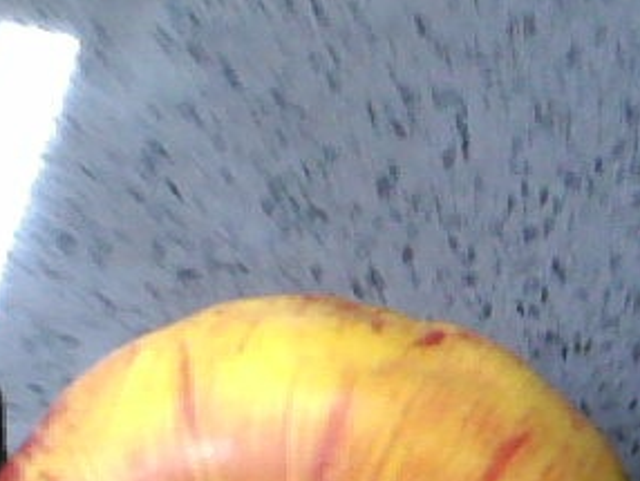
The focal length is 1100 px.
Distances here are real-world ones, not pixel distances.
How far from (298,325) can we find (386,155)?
8.2 cm

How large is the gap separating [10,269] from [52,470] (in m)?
0.091

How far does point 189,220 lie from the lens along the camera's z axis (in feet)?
0.579

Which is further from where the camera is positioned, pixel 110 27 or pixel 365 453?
pixel 110 27

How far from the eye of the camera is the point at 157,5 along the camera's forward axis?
0.185 metres

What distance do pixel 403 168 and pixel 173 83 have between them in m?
0.041

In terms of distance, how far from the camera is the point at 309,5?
182 millimetres

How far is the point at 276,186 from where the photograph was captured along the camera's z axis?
176mm

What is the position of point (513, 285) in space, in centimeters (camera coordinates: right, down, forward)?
(3.0, 0.7, 16.9)

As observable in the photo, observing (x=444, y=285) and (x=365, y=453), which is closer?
(x=365, y=453)

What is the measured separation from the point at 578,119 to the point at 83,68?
81 millimetres

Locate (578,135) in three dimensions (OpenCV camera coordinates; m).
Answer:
(0.040, -0.016, 0.172)

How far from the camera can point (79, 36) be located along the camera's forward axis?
186 millimetres

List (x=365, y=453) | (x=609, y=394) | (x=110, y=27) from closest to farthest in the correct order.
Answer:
(x=365, y=453) → (x=609, y=394) → (x=110, y=27)

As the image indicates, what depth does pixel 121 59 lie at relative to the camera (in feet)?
0.603

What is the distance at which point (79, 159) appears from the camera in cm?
18.1

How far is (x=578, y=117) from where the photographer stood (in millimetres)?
172

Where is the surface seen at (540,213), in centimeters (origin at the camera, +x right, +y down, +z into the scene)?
(3.4, -0.4, 17.0)

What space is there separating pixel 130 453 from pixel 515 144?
100mm

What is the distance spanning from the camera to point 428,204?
0.173 m

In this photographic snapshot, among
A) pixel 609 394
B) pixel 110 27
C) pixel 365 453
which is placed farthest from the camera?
pixel 110 27

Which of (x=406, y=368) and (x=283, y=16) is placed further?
(x=283, y=16)

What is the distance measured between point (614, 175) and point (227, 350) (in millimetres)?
95
